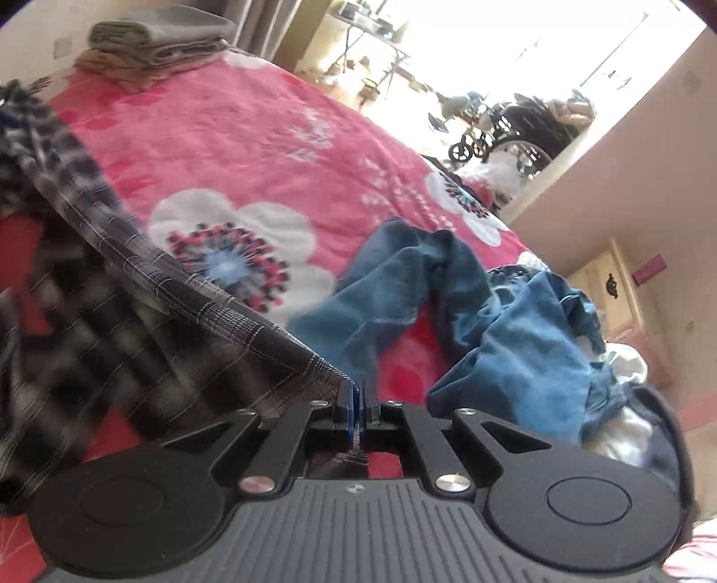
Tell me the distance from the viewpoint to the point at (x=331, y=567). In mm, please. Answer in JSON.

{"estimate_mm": 38}

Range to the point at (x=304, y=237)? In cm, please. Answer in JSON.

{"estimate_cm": 38.5}

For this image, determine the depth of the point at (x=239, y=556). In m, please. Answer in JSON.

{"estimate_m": 0.039}

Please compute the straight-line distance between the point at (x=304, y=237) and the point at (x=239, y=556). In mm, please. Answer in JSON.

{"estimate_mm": 369}

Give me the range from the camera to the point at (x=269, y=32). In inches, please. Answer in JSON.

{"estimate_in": 45.3}

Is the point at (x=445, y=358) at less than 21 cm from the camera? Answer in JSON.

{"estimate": false}

